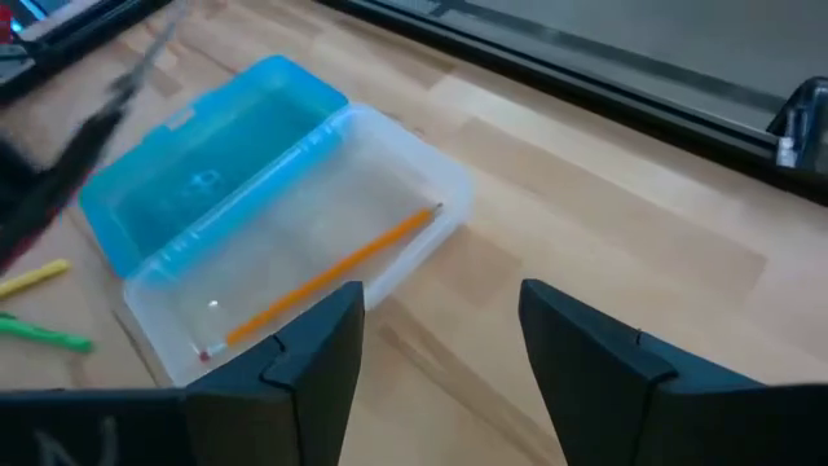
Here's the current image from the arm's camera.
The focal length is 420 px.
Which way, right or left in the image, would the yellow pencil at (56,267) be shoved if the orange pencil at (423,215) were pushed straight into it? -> left
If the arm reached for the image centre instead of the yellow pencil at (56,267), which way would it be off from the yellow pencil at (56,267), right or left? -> right
